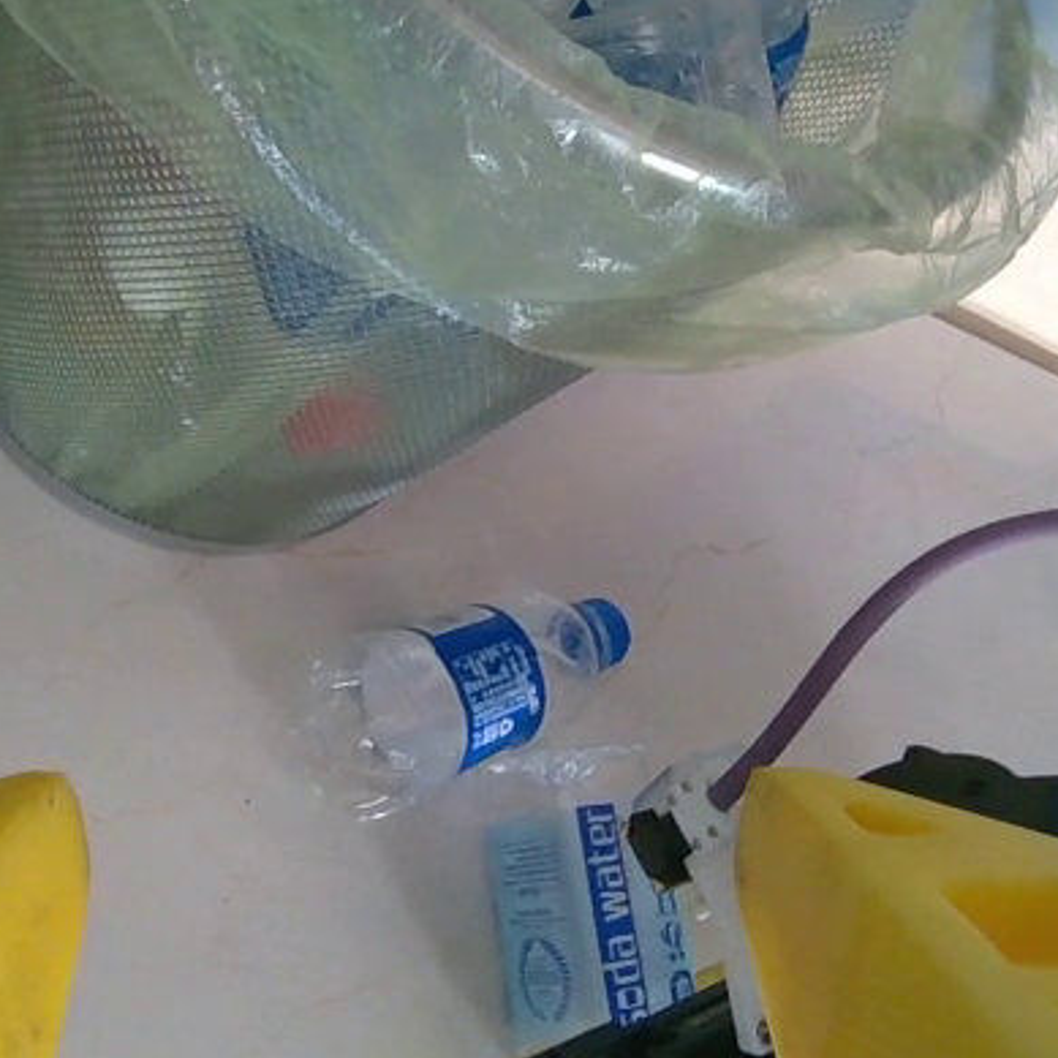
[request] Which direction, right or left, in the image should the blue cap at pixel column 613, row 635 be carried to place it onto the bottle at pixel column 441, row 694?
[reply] left
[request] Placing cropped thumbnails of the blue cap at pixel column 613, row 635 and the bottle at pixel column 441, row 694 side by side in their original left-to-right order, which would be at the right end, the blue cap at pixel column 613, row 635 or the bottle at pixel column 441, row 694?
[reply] the blue cap
